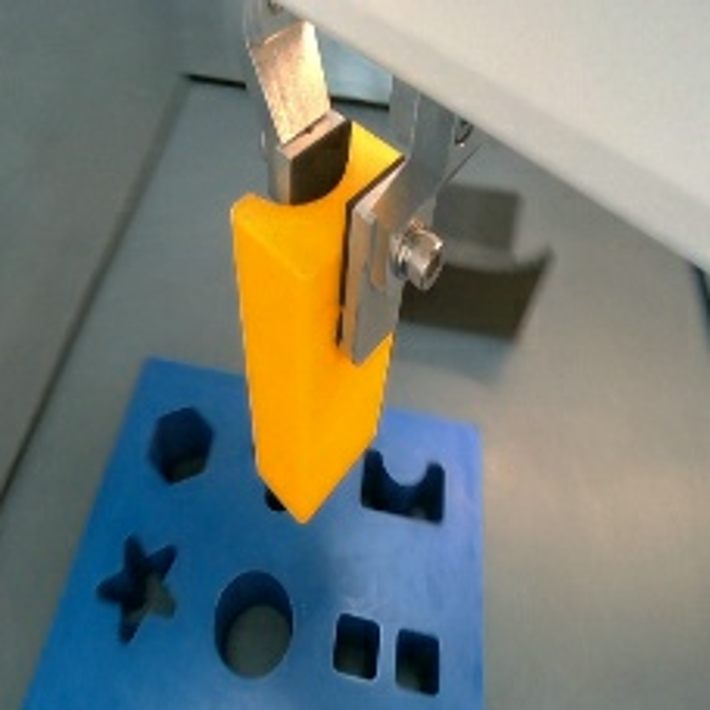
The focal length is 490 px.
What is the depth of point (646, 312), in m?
0.43
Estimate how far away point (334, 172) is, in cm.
13.5
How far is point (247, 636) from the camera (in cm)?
30.5
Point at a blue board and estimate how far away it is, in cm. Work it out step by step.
Location: (185, 571)
Endpoints: (70, 579), (481, 579)
Apparent size = 481 - 70 = 411 px
Actual size ≈ 23.0 cm
Distance from the camera = focal length * actual size / apparent size = 490 * 23.0 / 411 = 27.4 cm
